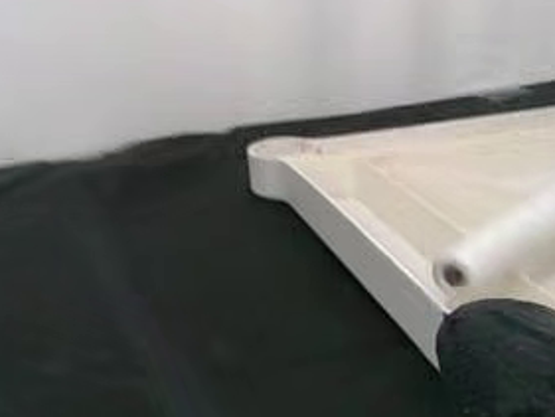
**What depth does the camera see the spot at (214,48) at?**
~0.824 m

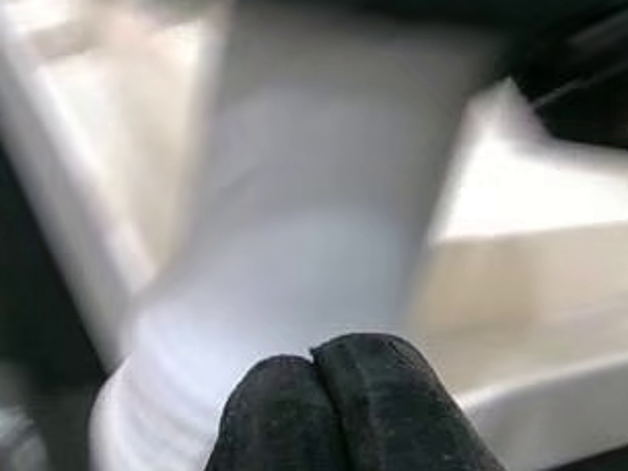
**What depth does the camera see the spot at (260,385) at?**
~0.082 m

